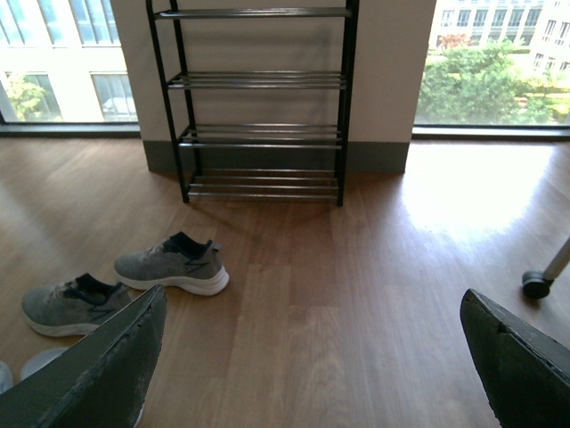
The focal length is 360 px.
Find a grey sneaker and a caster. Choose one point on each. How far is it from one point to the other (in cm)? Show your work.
Grey sneaker: pixel (189, 265), depth ≈ 72.4 cm
Caster: pixel (535, 285), depth ≈ 77.2 cm
Offset across the image ≈ 74.8 cm
Depth offset = 77.2 − 72.4 = 4.8 cm
Straight-line distance = √(offset across the image² + depth offset²) = √(74.8² + 4.8²) = 75.0 cm
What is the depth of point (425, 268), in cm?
85.4
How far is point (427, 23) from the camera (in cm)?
101.9
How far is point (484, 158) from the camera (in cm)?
139.6
